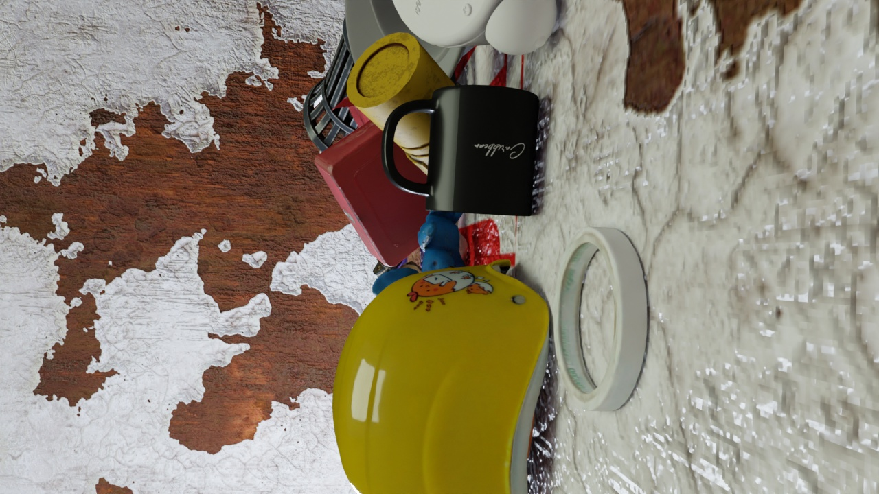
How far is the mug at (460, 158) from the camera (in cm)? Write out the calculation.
Edge pixels: (381, 150), (537, 150)
Physical size ≈ 11.4 cm
Size in pixels = 537 - 381 = 156 px
Focal length ≈ 630 px
Distance = focal length × physical size / size in pixels = 630 × 11.4 / 156 = 46.0 cm
